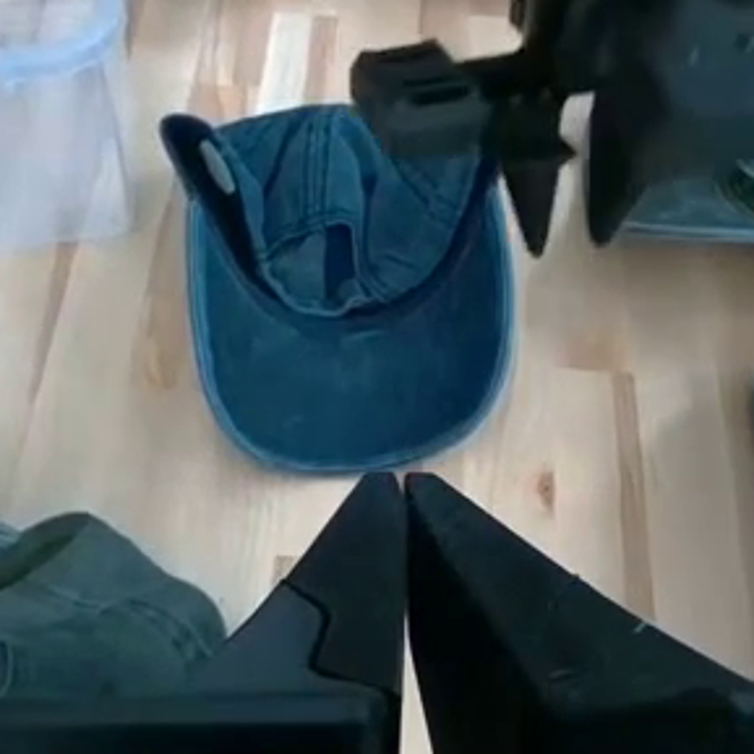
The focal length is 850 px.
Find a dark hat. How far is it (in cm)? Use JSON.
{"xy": [348, 238], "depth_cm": 46.2}
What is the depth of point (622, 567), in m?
0.40
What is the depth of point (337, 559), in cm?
8.0
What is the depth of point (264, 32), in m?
0.56
